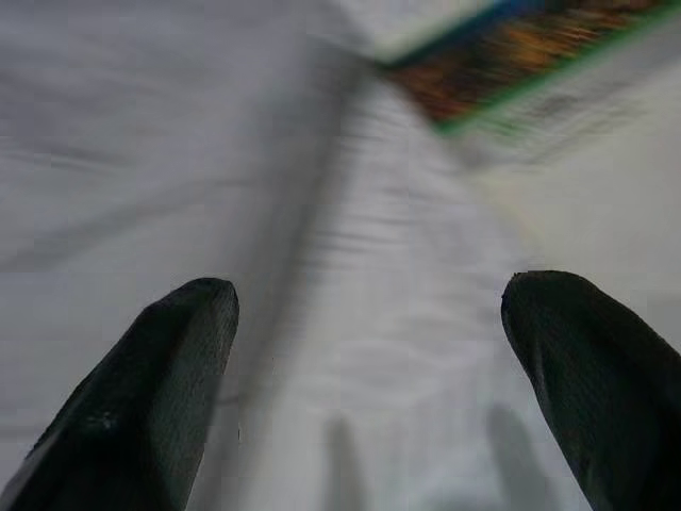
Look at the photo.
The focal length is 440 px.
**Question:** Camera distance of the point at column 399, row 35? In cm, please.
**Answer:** 30.3 centimetres.

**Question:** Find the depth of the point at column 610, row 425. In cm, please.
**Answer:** 6.7 centimetres.

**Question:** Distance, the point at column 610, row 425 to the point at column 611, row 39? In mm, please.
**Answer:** 285 millimetres.

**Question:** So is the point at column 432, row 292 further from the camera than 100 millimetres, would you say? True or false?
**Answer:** True.

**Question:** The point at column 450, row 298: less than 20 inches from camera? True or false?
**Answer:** True.

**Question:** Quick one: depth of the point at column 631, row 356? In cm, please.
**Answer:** 6.4 centimetres.

